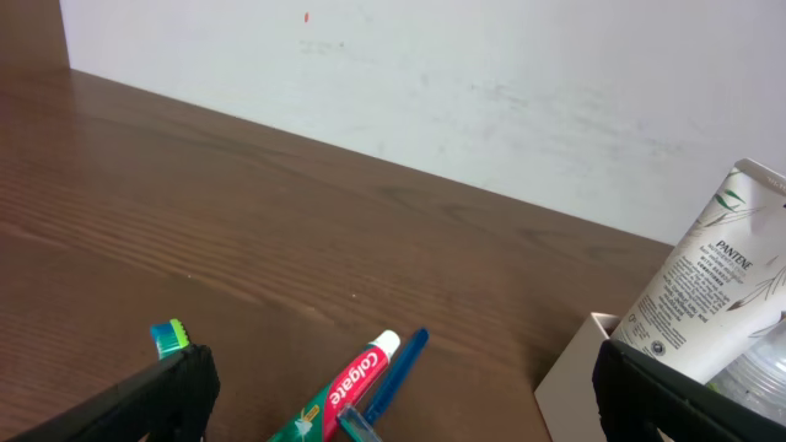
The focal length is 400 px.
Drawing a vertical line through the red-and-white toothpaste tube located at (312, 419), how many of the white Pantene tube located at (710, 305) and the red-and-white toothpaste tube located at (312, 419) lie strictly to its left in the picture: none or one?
none
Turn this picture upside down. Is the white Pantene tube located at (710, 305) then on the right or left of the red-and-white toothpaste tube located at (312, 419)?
left
